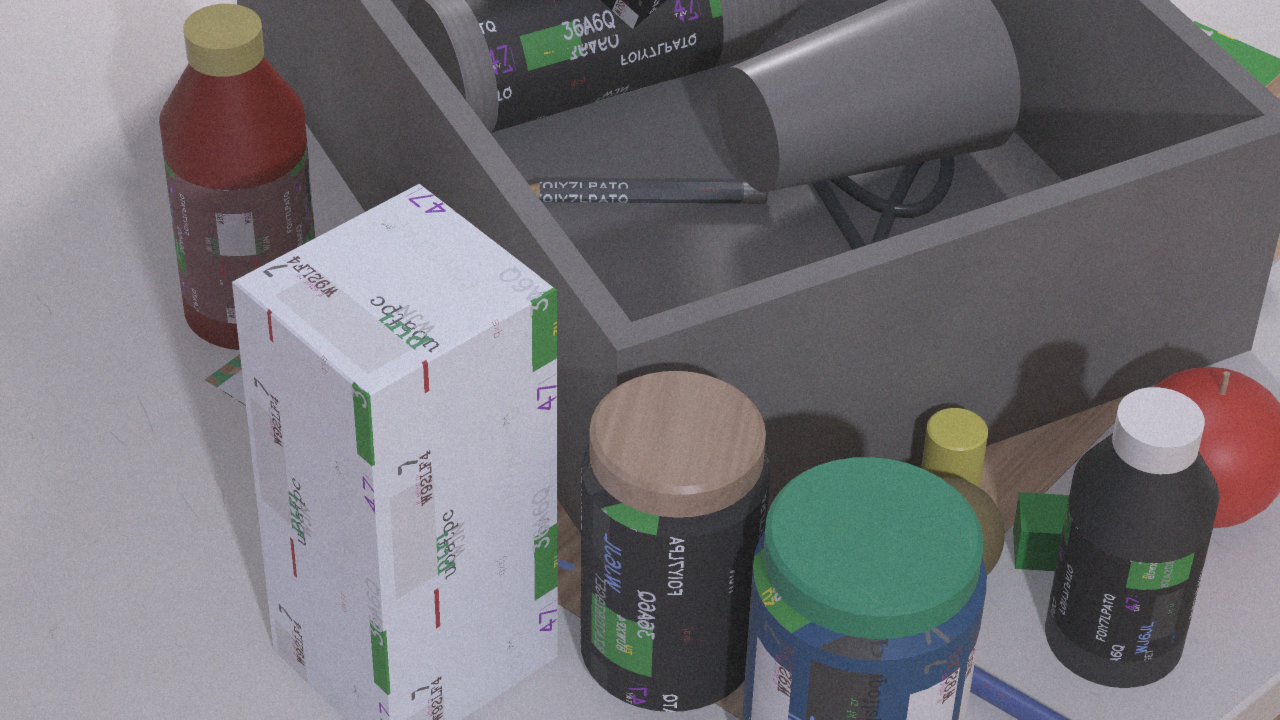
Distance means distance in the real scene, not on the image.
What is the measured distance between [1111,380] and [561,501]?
9.12 inches

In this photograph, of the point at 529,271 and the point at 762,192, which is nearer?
the point at 529,271

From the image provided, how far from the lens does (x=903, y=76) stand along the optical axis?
44.37 inches

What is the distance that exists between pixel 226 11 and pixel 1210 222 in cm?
39.4

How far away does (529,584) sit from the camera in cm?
94.1

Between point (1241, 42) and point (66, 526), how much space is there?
1.995 ft

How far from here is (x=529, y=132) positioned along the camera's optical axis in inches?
47.48

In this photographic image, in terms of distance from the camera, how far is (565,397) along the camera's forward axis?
0.994 m

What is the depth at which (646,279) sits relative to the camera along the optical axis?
3.718ft

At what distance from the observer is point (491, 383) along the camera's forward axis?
2.823ft

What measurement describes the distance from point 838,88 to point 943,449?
188 mm

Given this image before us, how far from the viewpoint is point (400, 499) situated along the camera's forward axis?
2.821 feet

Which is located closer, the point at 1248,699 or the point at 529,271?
the point at 529,271

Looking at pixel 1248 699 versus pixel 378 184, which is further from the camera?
pixel 378 184

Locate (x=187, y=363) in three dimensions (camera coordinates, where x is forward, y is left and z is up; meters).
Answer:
(1.094, 0.187, -0.001)

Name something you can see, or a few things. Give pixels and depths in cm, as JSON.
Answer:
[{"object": "cube", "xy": [1038, 530], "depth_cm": 100.5}, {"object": "box", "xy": [404, 460], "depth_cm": 85.0}]

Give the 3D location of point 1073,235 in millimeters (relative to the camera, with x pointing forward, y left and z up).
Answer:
(1007, -165, 47)

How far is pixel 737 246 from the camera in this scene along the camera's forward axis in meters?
1.150
